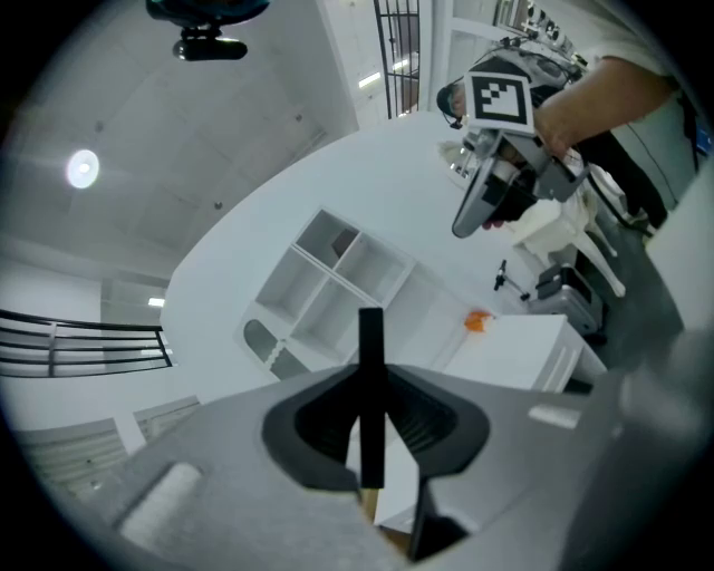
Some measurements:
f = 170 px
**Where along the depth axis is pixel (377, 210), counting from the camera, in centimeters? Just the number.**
113.9

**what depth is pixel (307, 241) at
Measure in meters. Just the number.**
0.992

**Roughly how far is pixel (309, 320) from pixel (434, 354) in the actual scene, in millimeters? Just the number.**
773

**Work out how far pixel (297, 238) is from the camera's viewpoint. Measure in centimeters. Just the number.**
91.6

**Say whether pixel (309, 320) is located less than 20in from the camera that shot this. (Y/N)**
N.

